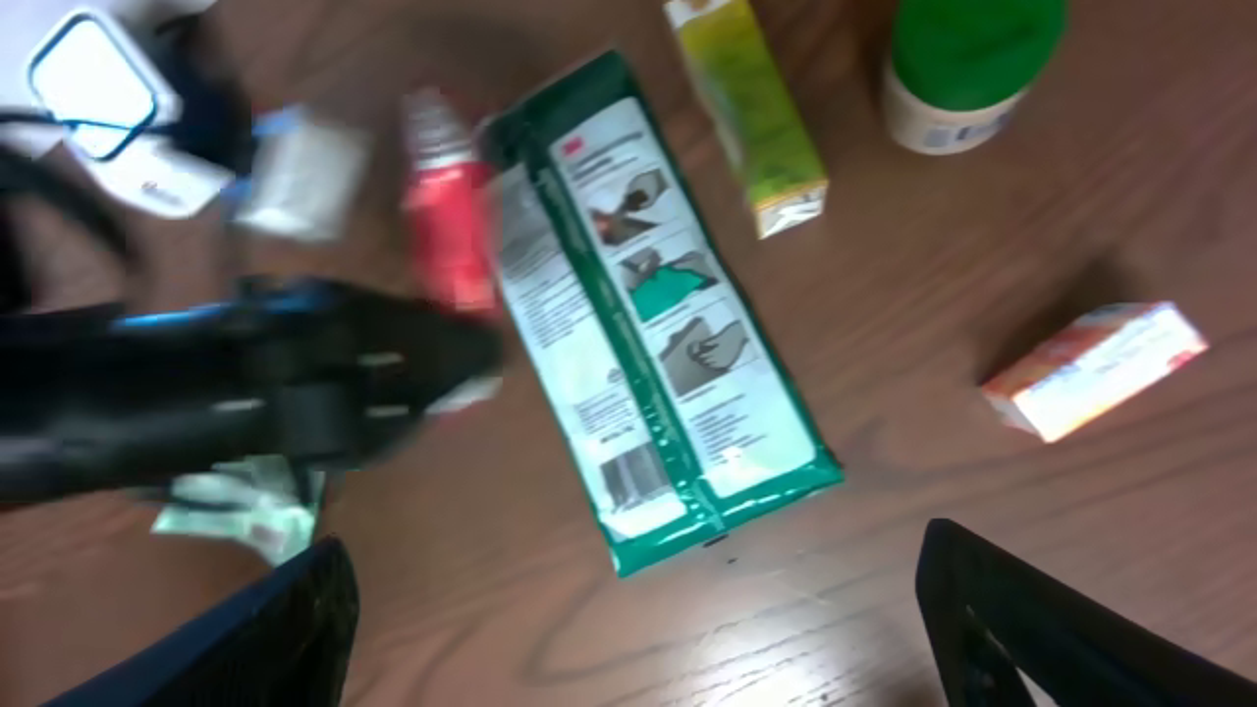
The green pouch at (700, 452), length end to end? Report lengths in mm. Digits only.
298

